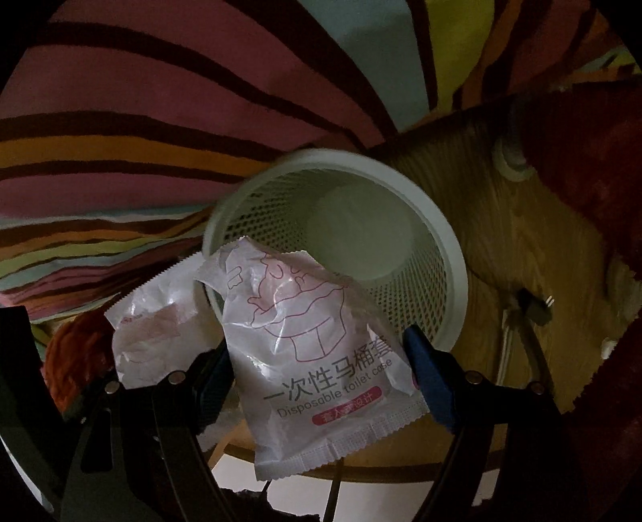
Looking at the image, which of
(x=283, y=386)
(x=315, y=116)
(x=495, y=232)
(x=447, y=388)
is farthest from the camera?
(x=495, y=232)

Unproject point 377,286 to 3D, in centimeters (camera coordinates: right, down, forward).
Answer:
(7.2, 3.3, 33.7)

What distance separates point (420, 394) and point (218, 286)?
0.103 metres

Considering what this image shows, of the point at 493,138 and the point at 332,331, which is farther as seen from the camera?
the point at 493,138

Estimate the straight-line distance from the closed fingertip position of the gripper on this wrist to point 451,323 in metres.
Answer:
0.114

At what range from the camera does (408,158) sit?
35.2cm

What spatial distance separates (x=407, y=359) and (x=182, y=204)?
175 millimetres

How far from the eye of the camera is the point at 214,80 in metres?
0.065

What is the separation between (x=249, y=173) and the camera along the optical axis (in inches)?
6.39

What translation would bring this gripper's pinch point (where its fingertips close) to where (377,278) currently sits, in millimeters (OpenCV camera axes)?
(70, -16, 209)

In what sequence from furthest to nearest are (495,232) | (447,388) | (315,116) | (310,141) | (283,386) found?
(495,232) > (310,141) > (315,116) > (283,386) > (447,388)

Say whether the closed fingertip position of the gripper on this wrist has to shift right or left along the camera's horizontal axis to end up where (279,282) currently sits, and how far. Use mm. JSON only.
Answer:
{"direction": "left", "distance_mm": 20}

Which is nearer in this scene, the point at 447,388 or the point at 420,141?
the point at 447,388

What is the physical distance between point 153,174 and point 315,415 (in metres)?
0.141

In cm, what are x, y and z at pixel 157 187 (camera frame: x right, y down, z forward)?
(-10.0, -4.5, 11.6)

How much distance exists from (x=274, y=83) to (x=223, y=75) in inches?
0.95

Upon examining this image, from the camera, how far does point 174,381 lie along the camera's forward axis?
6.9cm

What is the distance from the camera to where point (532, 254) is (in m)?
0.323

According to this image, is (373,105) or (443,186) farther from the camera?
(443,186)

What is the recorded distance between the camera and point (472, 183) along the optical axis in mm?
328

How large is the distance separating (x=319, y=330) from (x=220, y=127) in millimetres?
102

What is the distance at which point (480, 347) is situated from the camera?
0.412m

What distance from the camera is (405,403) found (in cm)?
9.1

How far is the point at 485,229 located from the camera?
344 mm

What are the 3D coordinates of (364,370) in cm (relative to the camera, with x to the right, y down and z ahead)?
(1.5, 4.2, 9.0)

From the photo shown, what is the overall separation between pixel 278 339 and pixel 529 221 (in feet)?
1.434

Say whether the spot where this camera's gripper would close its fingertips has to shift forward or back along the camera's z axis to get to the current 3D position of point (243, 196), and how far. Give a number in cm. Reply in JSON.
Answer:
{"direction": "forward", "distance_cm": 6.7}
